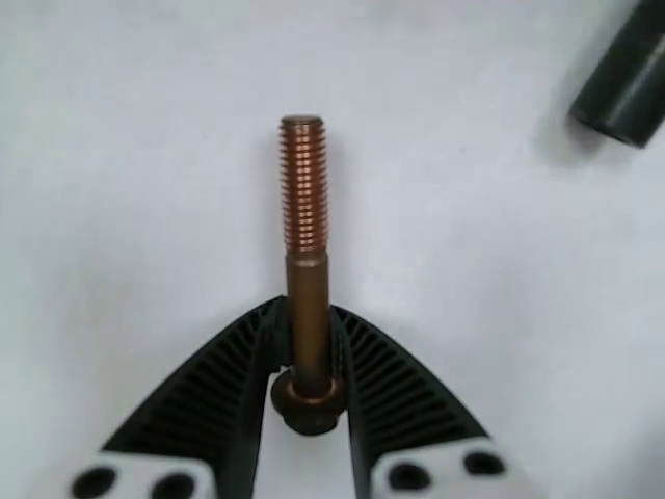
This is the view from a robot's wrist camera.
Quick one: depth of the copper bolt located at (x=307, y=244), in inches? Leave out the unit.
4.2
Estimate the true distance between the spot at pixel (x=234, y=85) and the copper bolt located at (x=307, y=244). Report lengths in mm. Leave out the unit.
41
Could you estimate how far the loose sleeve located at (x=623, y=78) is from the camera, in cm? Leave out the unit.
9.9
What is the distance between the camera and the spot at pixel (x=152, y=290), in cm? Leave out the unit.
12.9
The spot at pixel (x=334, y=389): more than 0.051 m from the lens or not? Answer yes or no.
yes
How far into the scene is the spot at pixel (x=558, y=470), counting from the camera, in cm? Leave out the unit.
16.5
